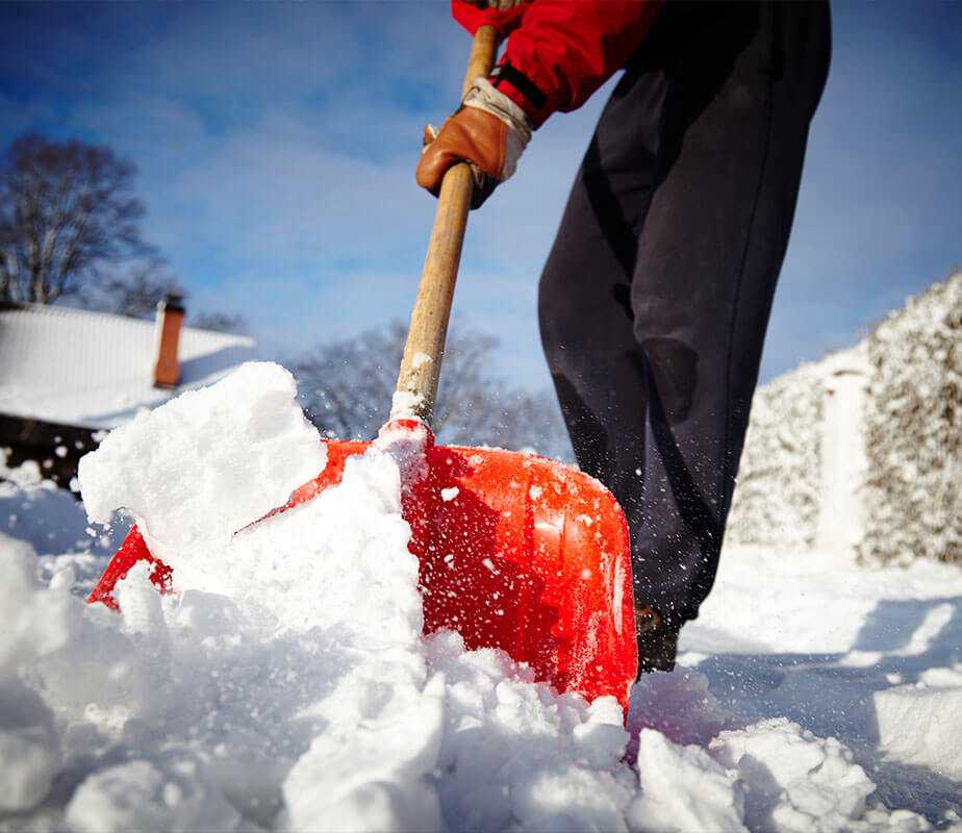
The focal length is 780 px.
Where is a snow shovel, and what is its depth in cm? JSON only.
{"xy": [489, 510], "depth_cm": 88.8}
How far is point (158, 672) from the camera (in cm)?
61.5
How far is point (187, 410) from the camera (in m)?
0.789
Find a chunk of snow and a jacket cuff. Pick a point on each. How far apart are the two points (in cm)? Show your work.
Chunk of snow: pixel (206, 460), depth: about 78.3 cm
Jacket cuff: pixel (522, 92), depth: about 112.2 cm
Offset in the image plane: about 61.1 cm
Depth offset = 112.2 - 78.3 = 33.9 cm
Straight-line distance = sqrt(offset in the image plane^2 + depth offset^2) = sqrt(61.1^2 + 33.9^2) = 69.9 cm
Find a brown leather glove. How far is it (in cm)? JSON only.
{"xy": [476, 142], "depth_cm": 111.4}
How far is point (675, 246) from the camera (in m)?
1.066
